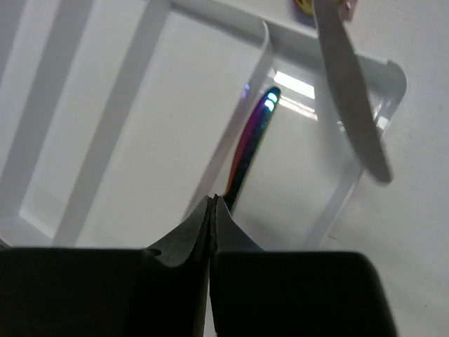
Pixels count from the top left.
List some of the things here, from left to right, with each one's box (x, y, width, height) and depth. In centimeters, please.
- white cutlery tray: [0, 0, 407, 249], 24.3 cm
- iridescent metal utensil: [223, 87, 58, 124], 21.9 cm

